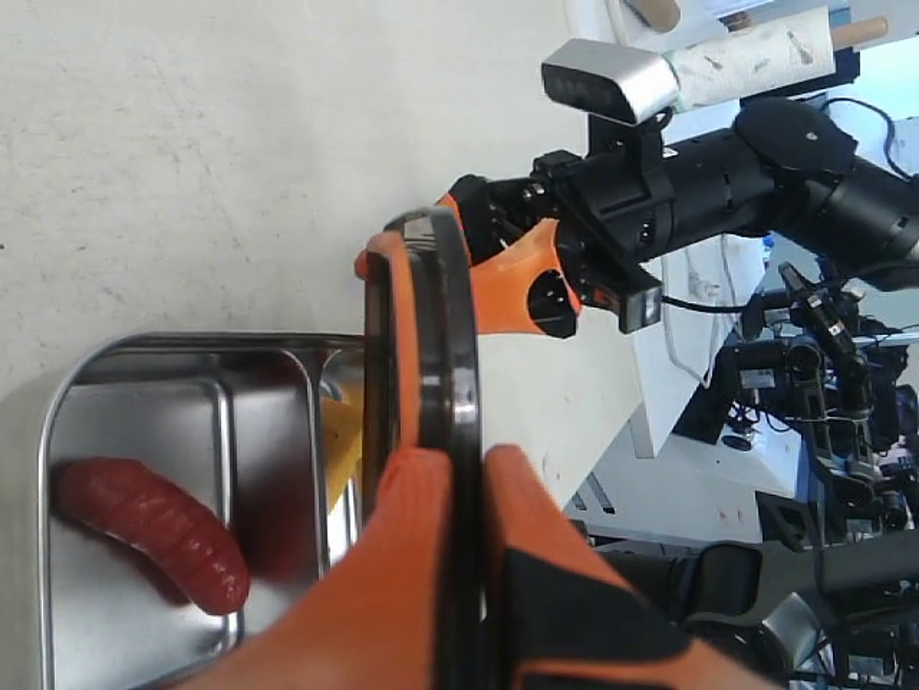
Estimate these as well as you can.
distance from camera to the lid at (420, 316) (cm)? 11.8 cm
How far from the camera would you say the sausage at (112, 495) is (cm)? 25.7 cm
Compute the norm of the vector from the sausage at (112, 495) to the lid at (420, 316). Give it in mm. 194 mm
